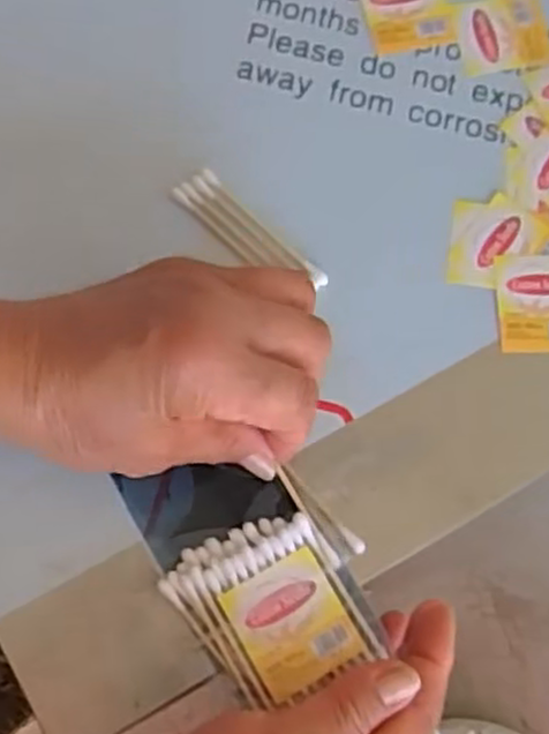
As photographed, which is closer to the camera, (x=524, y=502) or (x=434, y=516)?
(x=434, y=516)

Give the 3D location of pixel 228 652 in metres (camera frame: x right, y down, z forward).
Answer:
(-0.017, 0.104, 0.306)

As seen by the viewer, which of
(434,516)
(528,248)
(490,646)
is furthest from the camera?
(490,646)

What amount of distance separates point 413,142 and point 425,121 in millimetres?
12

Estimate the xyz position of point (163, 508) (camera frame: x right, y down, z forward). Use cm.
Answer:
(-4.3, 5.5, 32.9)

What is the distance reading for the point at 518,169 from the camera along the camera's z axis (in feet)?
1.269

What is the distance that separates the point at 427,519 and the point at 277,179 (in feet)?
0.528

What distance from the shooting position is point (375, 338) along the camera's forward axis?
358mm

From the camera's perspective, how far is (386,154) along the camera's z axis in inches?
15.22

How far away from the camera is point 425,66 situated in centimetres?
40.1

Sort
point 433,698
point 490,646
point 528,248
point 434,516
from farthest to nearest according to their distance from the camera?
point 490,646 > point 528,248 > point 434,516 > point 433,698

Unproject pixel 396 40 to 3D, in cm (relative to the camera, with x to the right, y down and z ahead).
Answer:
(5.5, -14.8, 40.4)

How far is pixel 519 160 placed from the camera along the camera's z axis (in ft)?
1.277

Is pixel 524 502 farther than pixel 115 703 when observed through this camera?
Yes

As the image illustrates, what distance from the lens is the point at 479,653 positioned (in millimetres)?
757

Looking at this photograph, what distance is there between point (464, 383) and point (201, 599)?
0.138 metres

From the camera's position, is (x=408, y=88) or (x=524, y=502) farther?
(x=524, y=502)

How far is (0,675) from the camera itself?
67.0cm

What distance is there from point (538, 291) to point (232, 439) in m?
0.152

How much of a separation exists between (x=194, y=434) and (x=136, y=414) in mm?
29

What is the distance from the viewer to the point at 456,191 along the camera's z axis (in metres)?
0.382

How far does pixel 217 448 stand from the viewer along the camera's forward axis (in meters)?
0.306

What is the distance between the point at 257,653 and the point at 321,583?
35 millimetres
